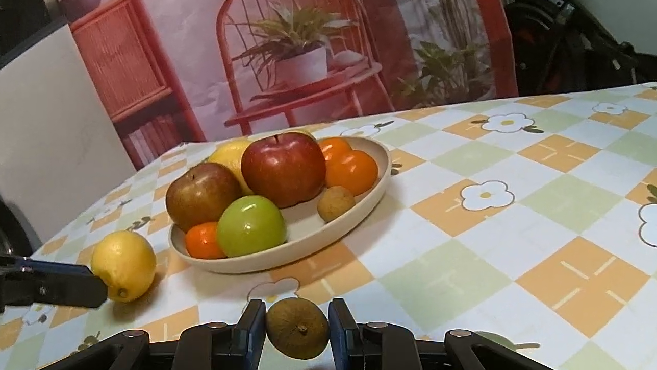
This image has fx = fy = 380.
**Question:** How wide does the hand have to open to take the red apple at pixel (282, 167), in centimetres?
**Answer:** 6.6 cm, roughly.

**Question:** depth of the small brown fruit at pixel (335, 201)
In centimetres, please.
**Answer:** The depth is 26.7 cm.

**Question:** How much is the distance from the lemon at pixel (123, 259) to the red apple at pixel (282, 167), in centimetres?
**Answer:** About 14.2 cm, straight-line.

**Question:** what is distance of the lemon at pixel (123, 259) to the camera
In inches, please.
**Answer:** Around 10.6 in.

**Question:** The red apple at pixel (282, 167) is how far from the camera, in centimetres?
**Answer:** Estimated at 29.4 cm.

